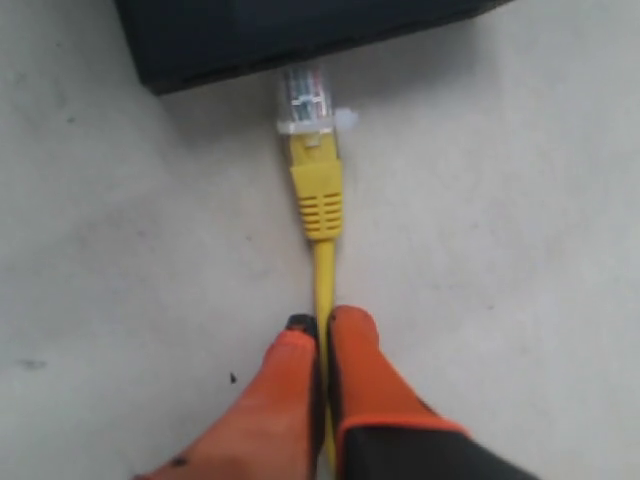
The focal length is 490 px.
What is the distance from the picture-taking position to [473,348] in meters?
0.14

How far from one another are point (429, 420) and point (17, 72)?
0.11 m

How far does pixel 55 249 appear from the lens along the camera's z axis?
0.11 meters

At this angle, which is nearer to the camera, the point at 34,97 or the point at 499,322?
the point at 34,97

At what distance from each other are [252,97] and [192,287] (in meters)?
0.05

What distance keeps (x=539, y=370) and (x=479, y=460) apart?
99mm

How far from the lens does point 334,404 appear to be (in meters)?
0.10

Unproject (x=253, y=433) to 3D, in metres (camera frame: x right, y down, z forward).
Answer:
(-0.009, 0.030, 0.070)

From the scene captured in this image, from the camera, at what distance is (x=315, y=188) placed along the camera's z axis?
11.3 cm

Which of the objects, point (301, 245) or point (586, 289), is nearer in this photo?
point (301, 245)

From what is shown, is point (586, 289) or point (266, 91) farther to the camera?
point (586, 289)

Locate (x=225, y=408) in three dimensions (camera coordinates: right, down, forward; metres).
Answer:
(-0.024, 0.048, 0.127)

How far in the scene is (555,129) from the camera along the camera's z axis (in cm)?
13.8

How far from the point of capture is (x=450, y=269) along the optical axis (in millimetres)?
137

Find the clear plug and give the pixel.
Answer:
(305, 101)

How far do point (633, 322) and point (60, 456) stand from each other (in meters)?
0.17

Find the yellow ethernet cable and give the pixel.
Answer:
[324, 266]

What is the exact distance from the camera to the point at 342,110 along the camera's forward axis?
0.404ft

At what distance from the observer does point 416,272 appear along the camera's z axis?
134 mm
